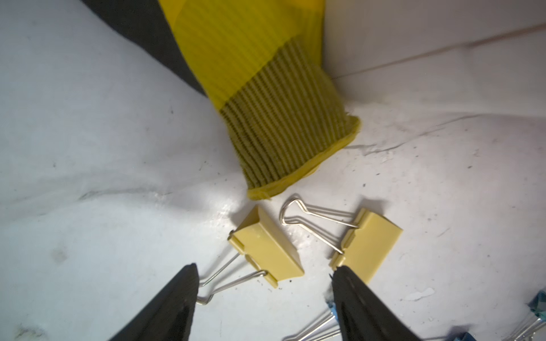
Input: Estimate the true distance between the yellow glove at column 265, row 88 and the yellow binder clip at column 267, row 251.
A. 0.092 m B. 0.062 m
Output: A
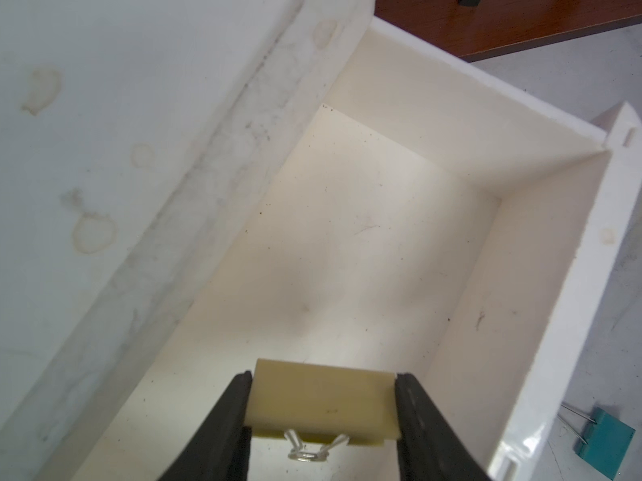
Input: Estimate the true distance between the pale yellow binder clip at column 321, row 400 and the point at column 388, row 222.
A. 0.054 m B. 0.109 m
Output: B
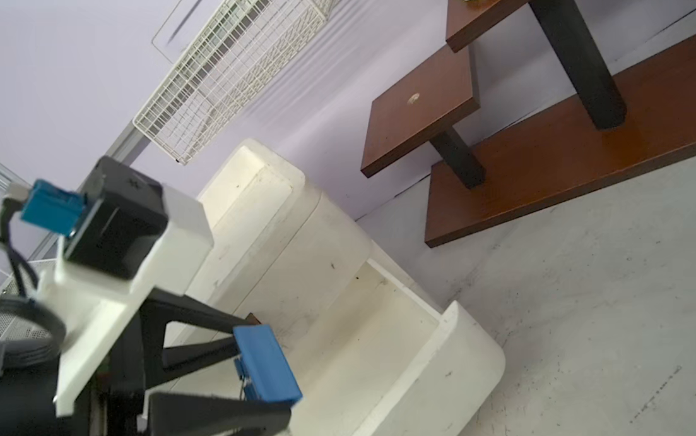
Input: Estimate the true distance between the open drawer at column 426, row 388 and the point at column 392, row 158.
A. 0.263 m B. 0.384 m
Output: A
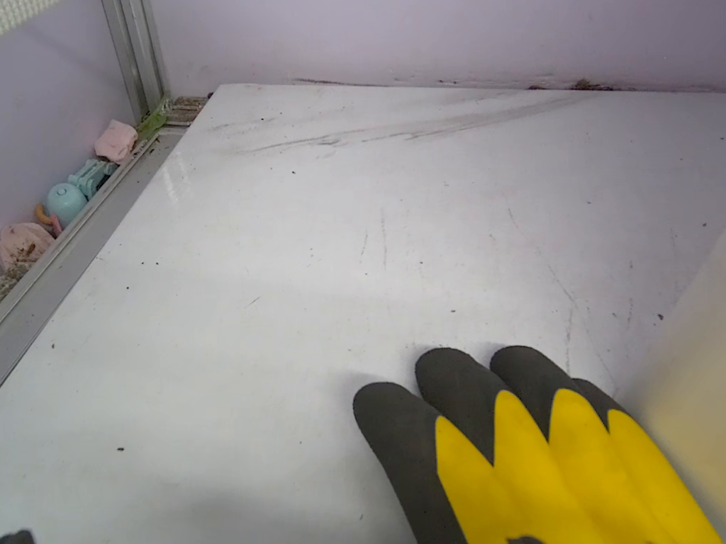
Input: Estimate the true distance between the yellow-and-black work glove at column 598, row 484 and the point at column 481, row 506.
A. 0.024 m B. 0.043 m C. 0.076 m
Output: B
